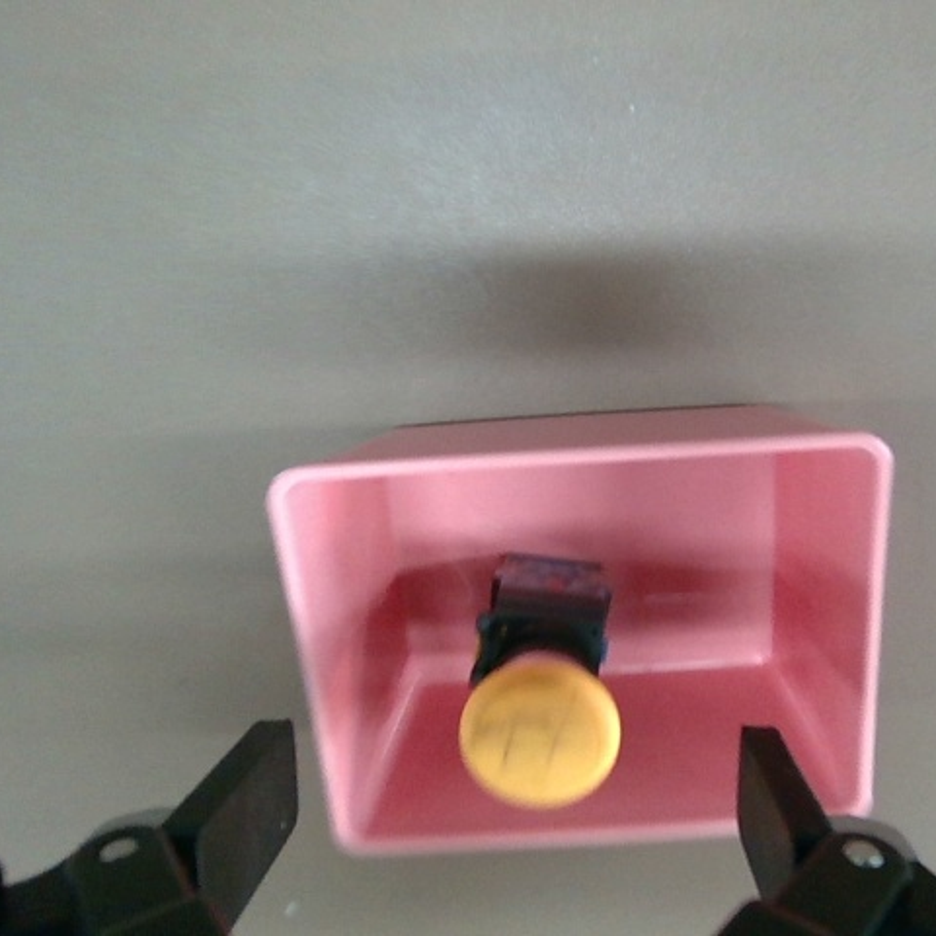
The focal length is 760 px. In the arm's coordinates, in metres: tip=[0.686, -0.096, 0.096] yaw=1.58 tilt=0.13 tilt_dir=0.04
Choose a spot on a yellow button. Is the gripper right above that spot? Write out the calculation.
Yellow button: at (541, 722)
Spot straight below the gripper: (527, 710)
Offset right in the image ≈ 0.004 m
Offset up in the image ≈ -0.003 m
Image right, in the arm's axes = (cos(yaw), sin(yaw)) = (cos(1.58), sin(1.58)) = (-0.009, 1.000)
Image up, in the arm's axes = (-sin(yaw), cos(yaw)) = (-1.000, -0.009)
Move = offset right · image right + offset up · image up = 0.004 · (-0.009, 1.000) + (-0.003) · (-1.000, -0.009) = (0.003, 0.004) m
Target = tip + move = (0.686, -0.096) + (0.003, 0.004) = (0.689, -0.092) m
Length of the move = √(0.003² + 0.004²) = 0.005 m
Lined up (within 0.02 m)? 0.005 < 0.02, so yes
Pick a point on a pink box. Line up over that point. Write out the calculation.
Pink box: at (732, 521)
Spot straight below the gripper: (527, 710)
Offset right in the image ≈ 0.066 m
Offset up in the image ≈ 0.017 m
Image right, in the arm's axes = (cos(yaw), sin(yaw)) = (cos(1.58), sin(1.58)) = (-0.009, 1.000)
Image up, in the arm's axes = (-sin(yaw), cos(yaw)) = (-1.000, -0.009)
Move = offset right · image right + offset up · image up = 0.066 · (-0.009, 1.000) + 0.017 · (-1.000, -0.009) = (-0.018, 0.066) m
Target = tip + move = (0.686, -0.096) + (-0.018, 0.066) = (0.668, -0.030) m
Length of the move = √((-0.018)² + 0.066²) = 0.068 m
Already lined up (within 0.02 m)? 0.068 ≥ 0.02, so no
